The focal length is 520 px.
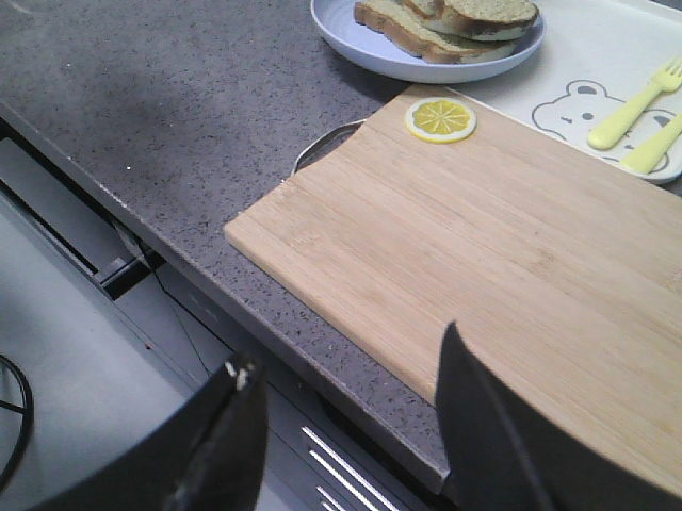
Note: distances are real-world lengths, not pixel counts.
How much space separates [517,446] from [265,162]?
38.9cm

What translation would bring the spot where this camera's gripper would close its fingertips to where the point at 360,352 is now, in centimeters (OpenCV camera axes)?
(1.1, 3.7, 21.2)

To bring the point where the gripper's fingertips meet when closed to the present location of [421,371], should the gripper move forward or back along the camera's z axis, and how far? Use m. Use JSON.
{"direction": "forward", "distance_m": 0.188}

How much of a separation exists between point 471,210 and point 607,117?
173mm

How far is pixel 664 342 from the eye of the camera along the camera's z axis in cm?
31.0

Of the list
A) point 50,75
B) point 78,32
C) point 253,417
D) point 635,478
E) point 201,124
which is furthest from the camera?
point 78,32

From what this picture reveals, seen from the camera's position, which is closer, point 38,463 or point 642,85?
point 642,85

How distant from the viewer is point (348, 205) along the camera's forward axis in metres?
0.385

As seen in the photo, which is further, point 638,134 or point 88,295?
point 88,295

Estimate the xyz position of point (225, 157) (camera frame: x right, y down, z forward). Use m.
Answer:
(-0.095, -0.073, 0.446)

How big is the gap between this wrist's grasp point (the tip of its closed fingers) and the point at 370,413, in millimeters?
202

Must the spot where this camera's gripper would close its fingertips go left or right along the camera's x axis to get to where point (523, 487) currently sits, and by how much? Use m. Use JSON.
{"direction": "right", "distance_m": 0.020}

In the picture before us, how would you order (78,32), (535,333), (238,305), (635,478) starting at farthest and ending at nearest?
(78,32), (238,305), (535,333), (635,478)

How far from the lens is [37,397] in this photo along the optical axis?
3.940 feet

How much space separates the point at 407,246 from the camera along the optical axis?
36.0 centimetres

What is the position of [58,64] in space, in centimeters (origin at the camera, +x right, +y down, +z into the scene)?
(-28.5, -18.2, 53.9)

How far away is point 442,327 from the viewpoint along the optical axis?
1.053 ft

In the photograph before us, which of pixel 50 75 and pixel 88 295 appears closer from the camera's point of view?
pixel 50 75

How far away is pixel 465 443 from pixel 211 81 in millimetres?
490

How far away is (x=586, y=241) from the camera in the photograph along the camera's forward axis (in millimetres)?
359

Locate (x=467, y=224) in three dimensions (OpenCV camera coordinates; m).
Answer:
(0.092, -0.014, 0.371)

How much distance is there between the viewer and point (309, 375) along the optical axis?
0.340 meters

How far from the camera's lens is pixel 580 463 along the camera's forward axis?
0.070 metres

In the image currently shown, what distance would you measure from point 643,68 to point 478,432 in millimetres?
537

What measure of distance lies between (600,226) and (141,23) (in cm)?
50.9

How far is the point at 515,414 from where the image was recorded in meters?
0.083

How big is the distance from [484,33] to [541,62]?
0.301ft
